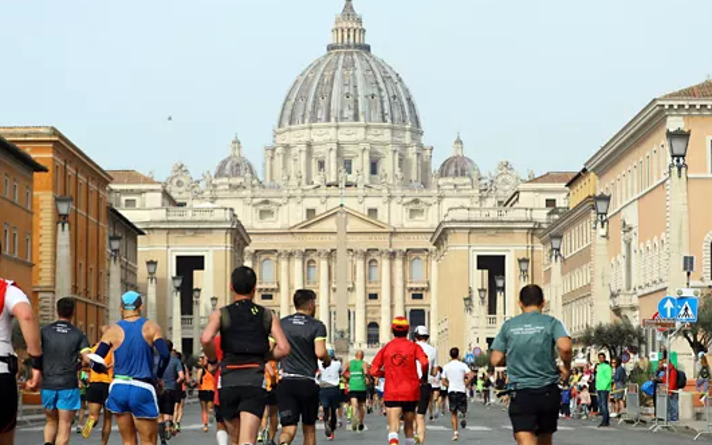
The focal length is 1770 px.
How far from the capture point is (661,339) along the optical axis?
143 ft

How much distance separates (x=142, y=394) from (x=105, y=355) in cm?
154

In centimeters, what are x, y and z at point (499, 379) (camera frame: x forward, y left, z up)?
(6385, -518, -569)

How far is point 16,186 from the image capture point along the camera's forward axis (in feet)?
244

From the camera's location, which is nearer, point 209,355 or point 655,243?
point 209,355

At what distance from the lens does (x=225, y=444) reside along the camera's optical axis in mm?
16506

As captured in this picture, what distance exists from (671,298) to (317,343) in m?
21.2

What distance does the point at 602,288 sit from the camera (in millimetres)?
50521

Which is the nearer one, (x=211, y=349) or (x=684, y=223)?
(x=211, y=349)

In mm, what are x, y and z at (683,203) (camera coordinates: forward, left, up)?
(38435, -7097, 421)

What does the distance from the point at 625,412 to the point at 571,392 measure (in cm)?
1104

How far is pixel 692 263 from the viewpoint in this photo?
38.4m

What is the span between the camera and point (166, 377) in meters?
27.1

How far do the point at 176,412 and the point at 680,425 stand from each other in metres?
9.48

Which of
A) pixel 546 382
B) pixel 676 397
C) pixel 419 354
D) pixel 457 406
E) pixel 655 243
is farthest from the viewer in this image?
pixel 655 243

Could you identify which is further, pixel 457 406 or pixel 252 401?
pixel 457 406

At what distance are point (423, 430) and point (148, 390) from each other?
311 inches

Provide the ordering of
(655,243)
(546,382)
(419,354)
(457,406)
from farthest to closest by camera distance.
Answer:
1. (655,243)
2. (457,406)
3. (419,354)
4. (546,382)

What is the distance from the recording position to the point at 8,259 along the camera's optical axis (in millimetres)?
71646

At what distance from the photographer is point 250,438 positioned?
12.7 metres

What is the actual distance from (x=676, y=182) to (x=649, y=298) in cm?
4106

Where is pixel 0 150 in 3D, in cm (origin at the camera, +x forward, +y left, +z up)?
(6960, 1399, 282)

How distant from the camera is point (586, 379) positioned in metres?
50.0
